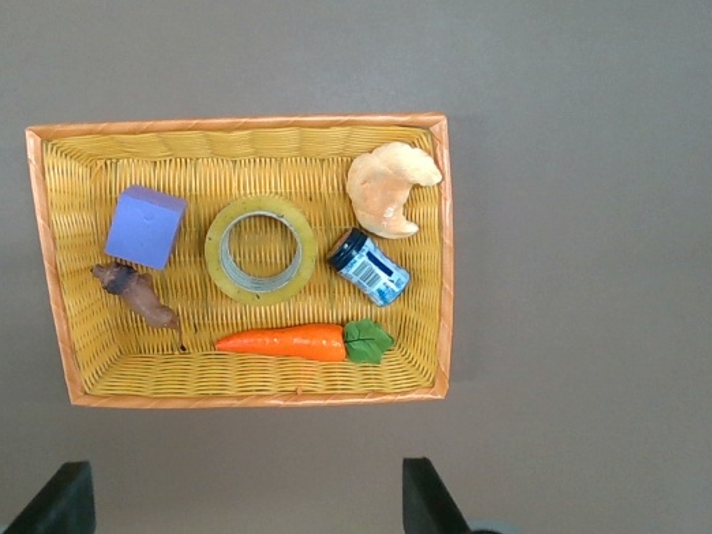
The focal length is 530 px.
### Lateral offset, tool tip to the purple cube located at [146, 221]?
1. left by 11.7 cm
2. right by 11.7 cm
1

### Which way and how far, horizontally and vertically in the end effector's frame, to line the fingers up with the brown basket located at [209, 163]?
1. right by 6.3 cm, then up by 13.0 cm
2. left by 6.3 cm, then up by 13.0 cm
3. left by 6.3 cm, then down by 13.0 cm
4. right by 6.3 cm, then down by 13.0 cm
2

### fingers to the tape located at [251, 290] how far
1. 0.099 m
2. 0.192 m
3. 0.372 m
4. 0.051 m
3

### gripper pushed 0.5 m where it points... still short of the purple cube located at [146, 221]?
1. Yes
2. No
2

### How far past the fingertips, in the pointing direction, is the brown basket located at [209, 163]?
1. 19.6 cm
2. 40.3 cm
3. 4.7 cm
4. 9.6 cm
2

